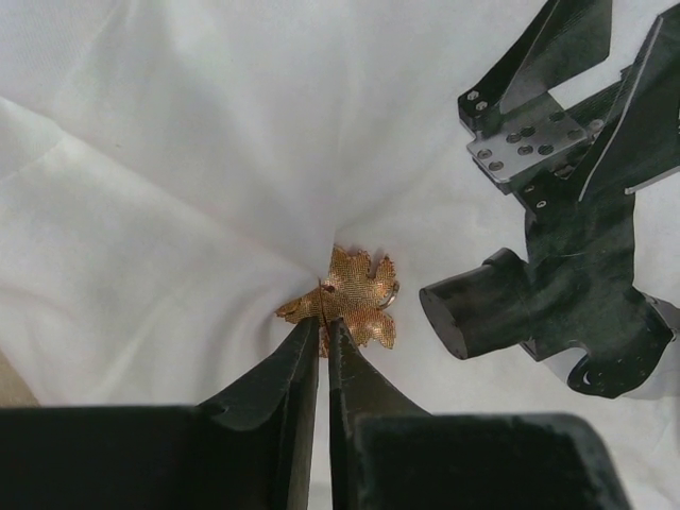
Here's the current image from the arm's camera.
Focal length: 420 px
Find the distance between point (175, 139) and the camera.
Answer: It's about 4.5 in away.
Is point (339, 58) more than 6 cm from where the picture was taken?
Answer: yes
